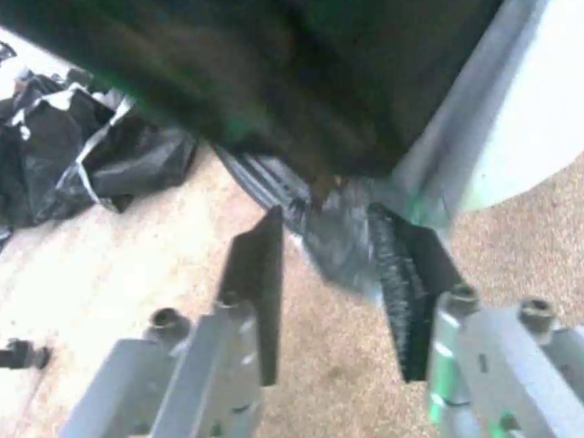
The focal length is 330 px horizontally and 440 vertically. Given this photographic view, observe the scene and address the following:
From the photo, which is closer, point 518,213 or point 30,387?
point 518,213

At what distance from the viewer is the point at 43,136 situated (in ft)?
2.686

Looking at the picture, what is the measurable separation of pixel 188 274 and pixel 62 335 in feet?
0.964

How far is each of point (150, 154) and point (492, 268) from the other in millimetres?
681

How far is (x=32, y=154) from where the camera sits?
0.844 meters

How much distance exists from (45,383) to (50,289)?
20.6 centimetres

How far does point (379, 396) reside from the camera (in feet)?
1.270

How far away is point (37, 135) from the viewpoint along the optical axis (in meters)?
0.816

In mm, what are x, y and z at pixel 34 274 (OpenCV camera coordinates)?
(-635, 104, 821)

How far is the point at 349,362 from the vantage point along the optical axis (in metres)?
0.419

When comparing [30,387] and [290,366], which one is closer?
[290,366]

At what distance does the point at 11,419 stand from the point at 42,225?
0.462 metres

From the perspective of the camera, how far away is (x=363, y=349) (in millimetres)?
420

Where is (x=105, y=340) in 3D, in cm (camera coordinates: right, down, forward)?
(-33.6, 16.6, 60.0)

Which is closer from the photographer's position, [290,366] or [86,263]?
[290,366]

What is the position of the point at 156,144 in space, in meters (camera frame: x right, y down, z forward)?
(-0.306, -0.126, 0.755)

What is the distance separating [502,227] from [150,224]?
2.155 feet

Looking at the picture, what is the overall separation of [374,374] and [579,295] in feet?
0.768

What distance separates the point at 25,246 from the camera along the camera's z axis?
91.4 centimetres

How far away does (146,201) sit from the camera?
777 mm

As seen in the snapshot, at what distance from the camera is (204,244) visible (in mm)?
624
